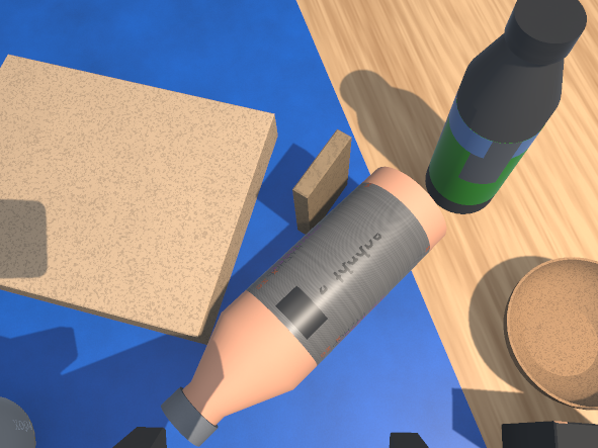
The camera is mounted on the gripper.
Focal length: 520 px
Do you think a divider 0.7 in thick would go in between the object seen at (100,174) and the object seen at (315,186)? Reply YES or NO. YES
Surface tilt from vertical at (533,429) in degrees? 0 deg
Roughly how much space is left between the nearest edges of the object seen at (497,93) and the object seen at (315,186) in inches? 2.1 in
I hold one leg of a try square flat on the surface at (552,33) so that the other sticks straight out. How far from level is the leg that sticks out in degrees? 90 deg
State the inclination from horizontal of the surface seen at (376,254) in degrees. 26 deg
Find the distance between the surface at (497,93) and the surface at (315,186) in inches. 4.1 in
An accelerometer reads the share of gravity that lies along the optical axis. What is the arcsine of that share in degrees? 68 deg
